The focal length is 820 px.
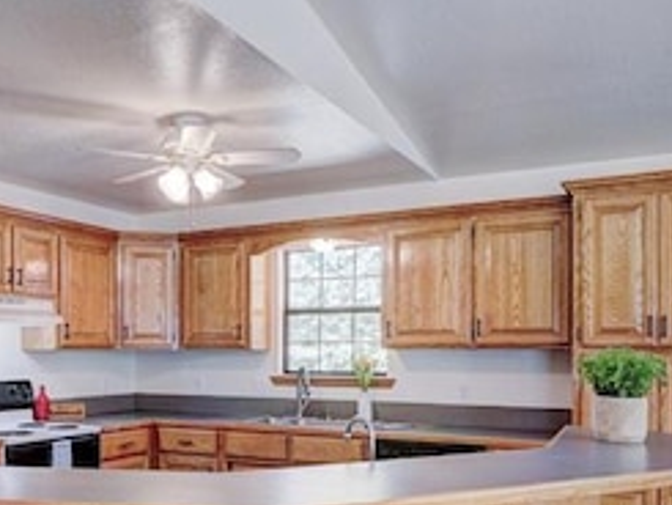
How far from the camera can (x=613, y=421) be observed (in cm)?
296

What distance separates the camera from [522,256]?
4.90 m

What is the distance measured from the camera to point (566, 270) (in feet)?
15.7

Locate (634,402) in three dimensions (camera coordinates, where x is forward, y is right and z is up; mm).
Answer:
(2927, 980, -521)

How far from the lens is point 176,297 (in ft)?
18.8

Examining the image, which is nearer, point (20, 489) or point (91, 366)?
point (20, 489)

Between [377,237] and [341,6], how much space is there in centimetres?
250

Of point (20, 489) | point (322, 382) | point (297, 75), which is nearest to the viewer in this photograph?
point (20, 489)

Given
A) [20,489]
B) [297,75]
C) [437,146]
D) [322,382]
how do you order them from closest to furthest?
[20,489]
[297,75]
[437,146]
[322,382]

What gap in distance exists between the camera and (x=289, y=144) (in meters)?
4.13

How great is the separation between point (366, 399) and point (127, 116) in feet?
8.62

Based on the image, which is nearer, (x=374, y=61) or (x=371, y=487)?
(x=371, y=487)

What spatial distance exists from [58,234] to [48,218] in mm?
145

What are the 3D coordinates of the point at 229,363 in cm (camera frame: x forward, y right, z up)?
(585, -79, -81)

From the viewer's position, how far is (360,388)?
5.38 m

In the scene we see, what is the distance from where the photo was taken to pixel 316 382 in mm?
5586

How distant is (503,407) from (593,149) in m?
1.55

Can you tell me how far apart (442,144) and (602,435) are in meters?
2.01

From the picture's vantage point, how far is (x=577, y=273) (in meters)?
4.60

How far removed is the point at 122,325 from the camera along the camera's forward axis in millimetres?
5501

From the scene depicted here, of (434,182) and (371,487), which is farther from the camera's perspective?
(434,182)

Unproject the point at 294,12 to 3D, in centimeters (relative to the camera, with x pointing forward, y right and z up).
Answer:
(294, -16, 80)

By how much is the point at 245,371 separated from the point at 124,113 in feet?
8.77
